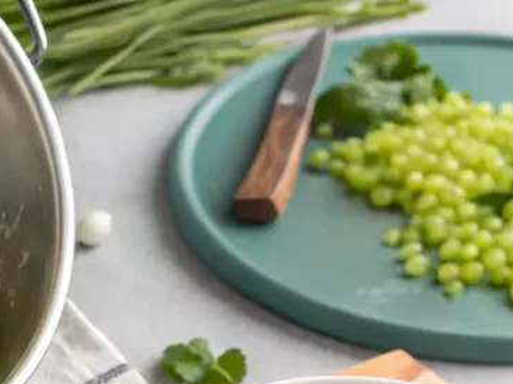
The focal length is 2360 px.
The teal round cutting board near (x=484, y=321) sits 107.7 cm from the camera.
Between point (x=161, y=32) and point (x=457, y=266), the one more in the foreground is point (x=457, y=266).
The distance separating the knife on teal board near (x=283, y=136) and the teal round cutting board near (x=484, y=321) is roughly 16.6 cm.
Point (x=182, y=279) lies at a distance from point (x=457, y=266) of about 13.1 cm.
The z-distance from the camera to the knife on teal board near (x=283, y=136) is 117.9 cm.
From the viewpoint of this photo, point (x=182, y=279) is 112.9 cm away.
